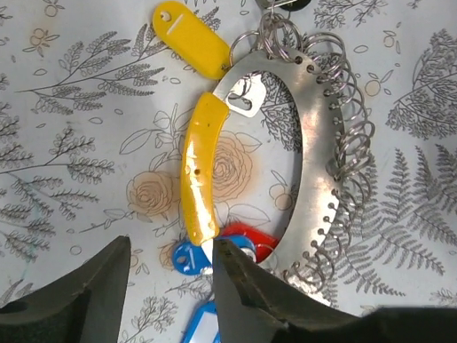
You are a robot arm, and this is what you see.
Q1. If this image were projected onto a thin screen and watched from behind the screen, would the yellow tag at (178, 27) appear to the right or left of the red tag at (265, 243)?
1: left
2: right
A1. 2

Q2. Which has fewer pixel columns between it and the image's left edge: the yellow tag at (178, 27) or the red tag at (265, 243)?
1: the yellow tag
2: the red tag
A2. 1

